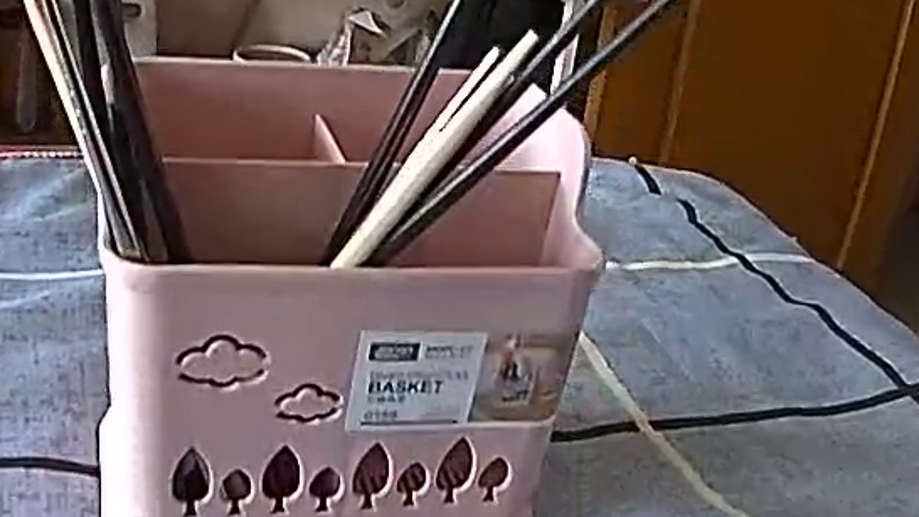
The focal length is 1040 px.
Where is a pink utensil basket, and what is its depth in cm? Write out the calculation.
Pixel: (302, 418)
Edge pixels: (108, 317), (577, 332)
Size in pixels = sqrt((577 - 108)^2 + (332 - 317)^2) = 469 px
Real size ≈ 13.8 cm
Depth = focal length * real size / size in pixels = 1040 * 13.8 / 469 = 30.6 cm
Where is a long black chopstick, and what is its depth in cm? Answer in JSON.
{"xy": [478, 167], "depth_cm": 26.6}
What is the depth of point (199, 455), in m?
0.304
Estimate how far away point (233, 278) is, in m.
0.275
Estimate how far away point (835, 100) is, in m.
1.720
